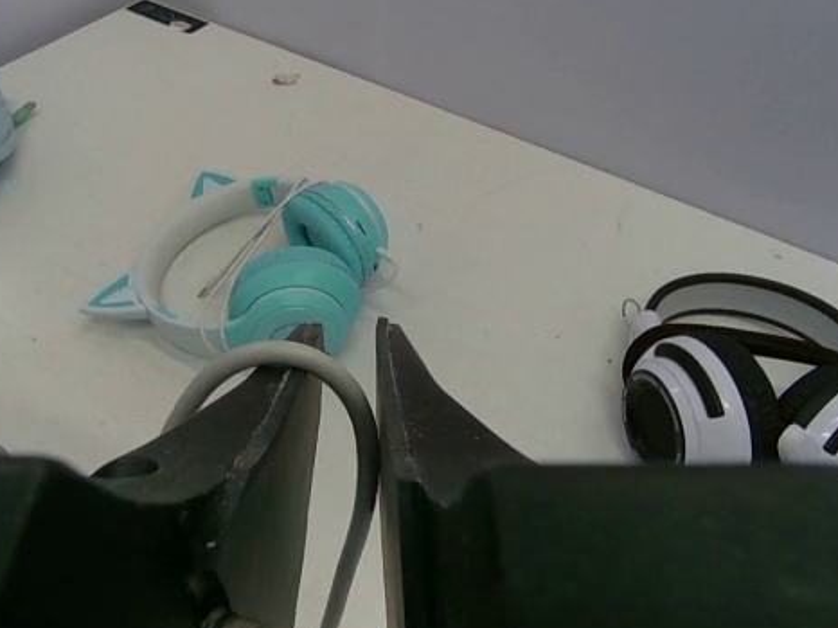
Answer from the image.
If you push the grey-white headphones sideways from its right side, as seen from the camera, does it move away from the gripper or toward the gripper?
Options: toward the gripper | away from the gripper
toward the gripper

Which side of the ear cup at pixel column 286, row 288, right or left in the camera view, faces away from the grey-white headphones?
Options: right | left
left

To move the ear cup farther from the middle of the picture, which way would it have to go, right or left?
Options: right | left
left

